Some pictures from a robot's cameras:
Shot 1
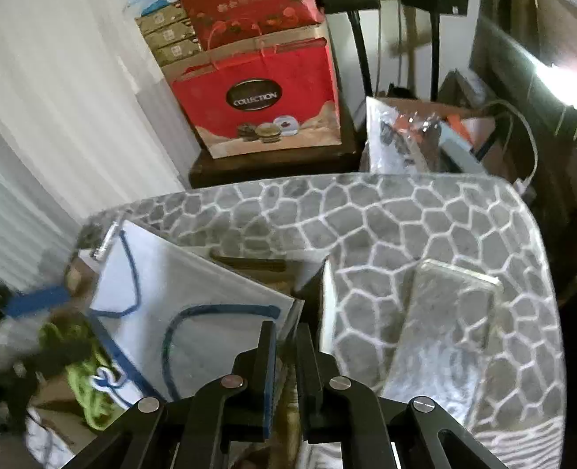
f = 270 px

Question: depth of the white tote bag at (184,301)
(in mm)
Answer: 156 millimetres

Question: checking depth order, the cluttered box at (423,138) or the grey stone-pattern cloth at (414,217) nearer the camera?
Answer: the grey stone-pattern cloth

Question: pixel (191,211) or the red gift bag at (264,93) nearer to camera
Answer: pixel (191,211)

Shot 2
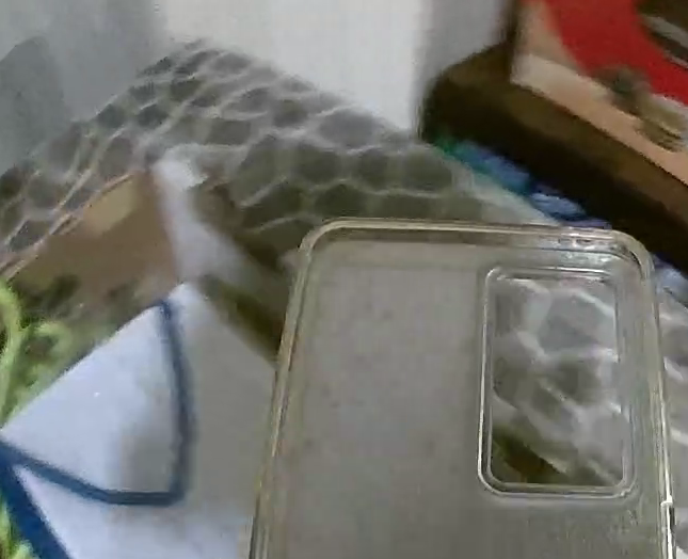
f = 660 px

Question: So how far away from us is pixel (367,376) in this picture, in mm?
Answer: 125 millimetres

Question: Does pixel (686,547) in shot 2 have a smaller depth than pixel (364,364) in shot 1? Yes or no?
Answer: no

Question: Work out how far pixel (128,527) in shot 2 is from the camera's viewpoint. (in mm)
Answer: 172 millimetres

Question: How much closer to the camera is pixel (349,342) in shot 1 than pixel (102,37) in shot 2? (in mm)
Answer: 287 millimetres

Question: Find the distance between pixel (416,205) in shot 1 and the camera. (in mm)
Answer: 235 millimetres

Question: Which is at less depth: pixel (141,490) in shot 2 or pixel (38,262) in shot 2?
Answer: pixel (141,490) in shot 2

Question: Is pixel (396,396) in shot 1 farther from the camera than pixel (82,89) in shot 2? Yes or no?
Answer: no

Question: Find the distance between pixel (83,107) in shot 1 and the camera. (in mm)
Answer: 341 millimetres

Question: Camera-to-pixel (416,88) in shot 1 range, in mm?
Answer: 815 millimetres

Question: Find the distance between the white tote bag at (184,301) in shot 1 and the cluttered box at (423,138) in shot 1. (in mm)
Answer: 574 millimetres

